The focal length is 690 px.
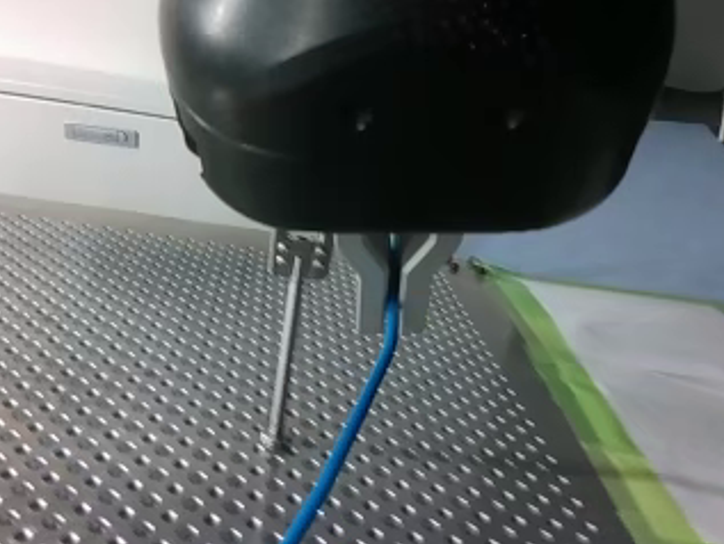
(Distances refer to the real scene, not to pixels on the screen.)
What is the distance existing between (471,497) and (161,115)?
950 mm

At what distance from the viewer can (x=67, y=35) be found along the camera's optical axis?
1.296 m

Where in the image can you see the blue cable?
(364, 403)

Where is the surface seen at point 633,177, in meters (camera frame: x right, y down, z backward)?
(0.419, -0.146, -1.098)

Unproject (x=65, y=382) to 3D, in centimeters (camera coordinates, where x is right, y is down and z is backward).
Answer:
(-18.0, 6.7, -41.4)

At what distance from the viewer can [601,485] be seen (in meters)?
0.415

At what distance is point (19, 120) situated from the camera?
3.702 ft

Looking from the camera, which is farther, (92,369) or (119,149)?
(119,149)

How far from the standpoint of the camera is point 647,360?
2.065ft

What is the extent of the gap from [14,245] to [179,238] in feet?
0.499

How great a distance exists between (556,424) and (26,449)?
330mm

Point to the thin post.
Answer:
[286,350]

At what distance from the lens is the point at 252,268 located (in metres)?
0.651

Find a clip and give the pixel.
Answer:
(302,252)

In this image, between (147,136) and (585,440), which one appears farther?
(147,136)

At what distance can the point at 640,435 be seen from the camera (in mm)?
489

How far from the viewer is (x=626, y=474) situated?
43.3 cm

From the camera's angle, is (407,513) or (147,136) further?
(147,136)

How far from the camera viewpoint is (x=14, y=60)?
4.197 ft

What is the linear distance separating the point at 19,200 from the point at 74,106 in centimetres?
47.6
